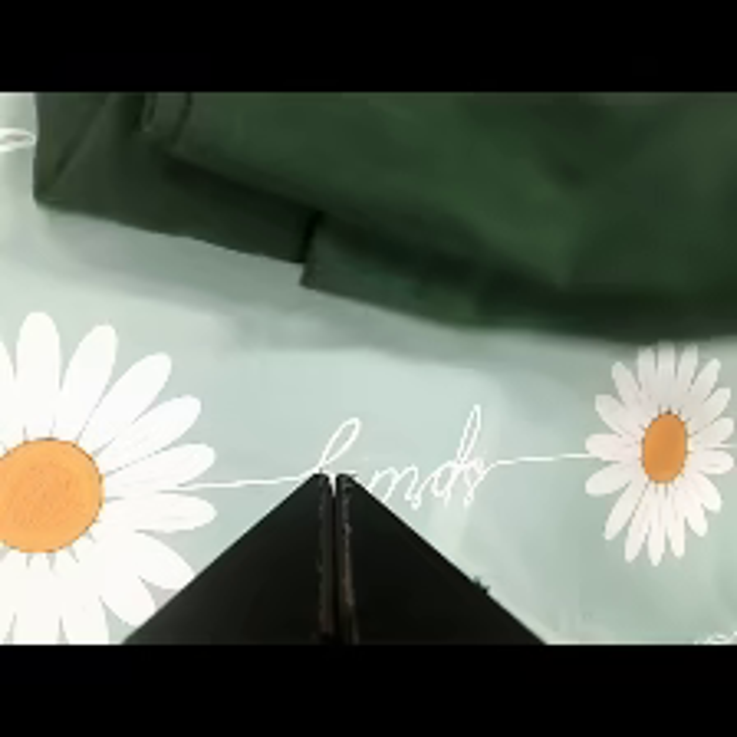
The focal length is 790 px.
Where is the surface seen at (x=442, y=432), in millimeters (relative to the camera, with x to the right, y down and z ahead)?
(43, 22, 340)

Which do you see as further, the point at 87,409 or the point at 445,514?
the point at 445,514

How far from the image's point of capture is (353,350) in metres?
0.315

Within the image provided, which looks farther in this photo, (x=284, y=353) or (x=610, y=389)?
(x=610, y=389)

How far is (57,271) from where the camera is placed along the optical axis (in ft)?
0.840

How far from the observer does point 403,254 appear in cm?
31.7

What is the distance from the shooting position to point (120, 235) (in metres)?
0.266

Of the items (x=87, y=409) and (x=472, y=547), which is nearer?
(x=87, y=409)

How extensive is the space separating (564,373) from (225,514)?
0.588ft

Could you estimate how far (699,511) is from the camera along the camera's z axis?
43.4cm

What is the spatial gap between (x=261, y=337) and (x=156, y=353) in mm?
40

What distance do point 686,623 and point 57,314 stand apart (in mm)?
367

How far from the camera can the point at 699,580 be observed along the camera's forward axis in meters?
0.438

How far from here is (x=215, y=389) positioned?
285mm

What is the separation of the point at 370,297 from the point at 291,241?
4.1cm

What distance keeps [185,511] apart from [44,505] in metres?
0.048

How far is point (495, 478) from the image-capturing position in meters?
0.357

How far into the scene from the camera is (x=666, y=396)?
16.32 inches

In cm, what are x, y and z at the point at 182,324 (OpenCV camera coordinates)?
(-5.7, -2.0, 27.8)

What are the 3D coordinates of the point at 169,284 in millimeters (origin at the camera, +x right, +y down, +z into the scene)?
(-60, -34, 275)

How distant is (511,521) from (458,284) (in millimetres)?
112
